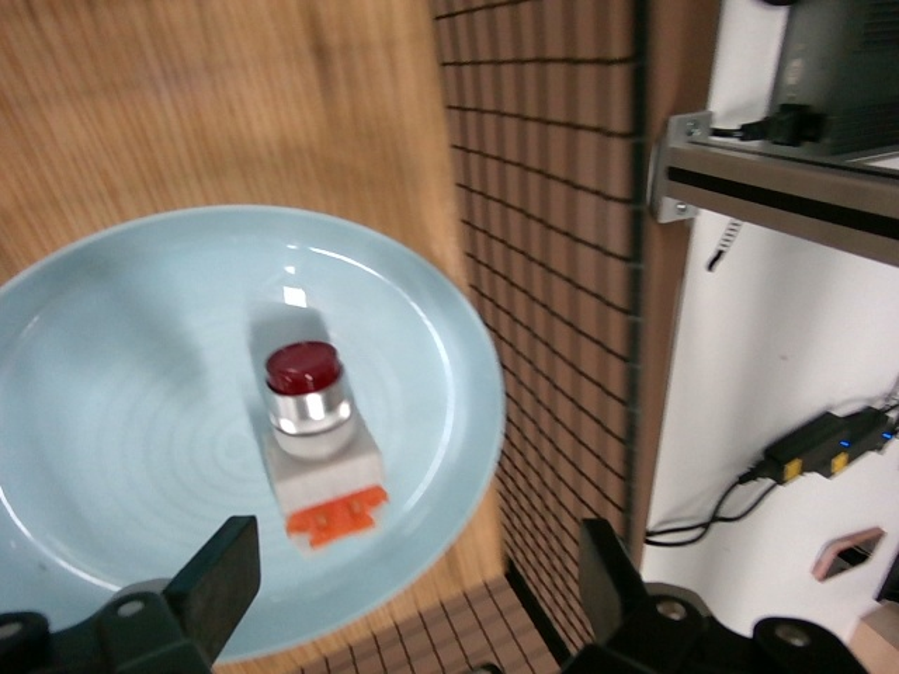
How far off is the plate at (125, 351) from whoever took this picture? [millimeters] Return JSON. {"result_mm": 167}
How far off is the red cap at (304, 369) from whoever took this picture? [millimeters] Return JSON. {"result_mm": 175}
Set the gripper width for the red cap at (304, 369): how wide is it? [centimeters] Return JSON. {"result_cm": 2.4}
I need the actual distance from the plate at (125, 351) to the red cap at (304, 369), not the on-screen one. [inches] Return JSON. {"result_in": 2.1}
